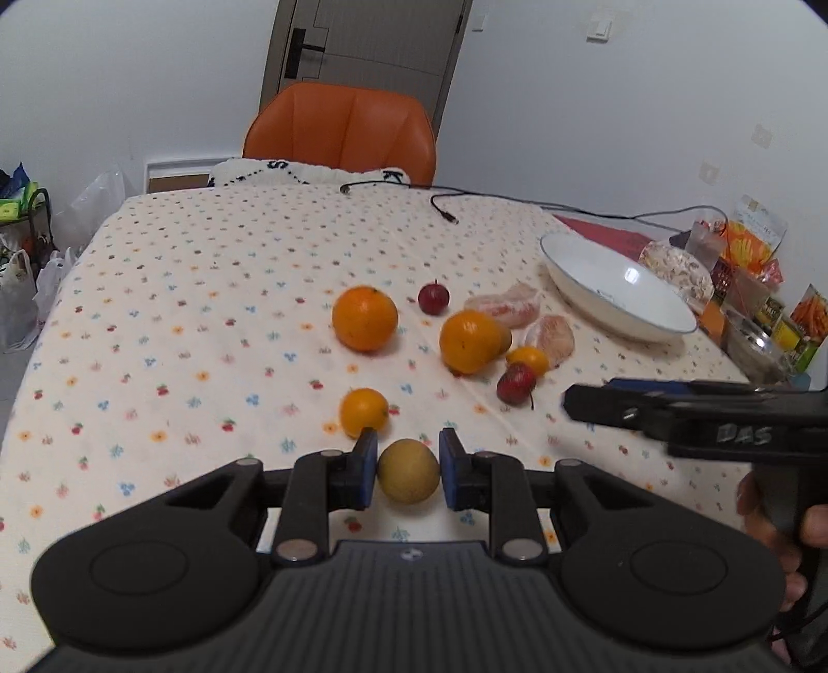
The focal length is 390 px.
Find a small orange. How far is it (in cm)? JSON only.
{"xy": [366, 316], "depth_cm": 23.0}
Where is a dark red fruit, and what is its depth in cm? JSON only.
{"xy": [432, 297], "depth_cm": 29.3}
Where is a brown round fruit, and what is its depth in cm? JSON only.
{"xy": [407, 468], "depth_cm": 14.4}
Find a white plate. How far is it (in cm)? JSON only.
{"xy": [605, 283], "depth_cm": 43.5}
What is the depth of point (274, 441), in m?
0.177
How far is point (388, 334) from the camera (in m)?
0.240
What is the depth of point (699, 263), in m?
0.490
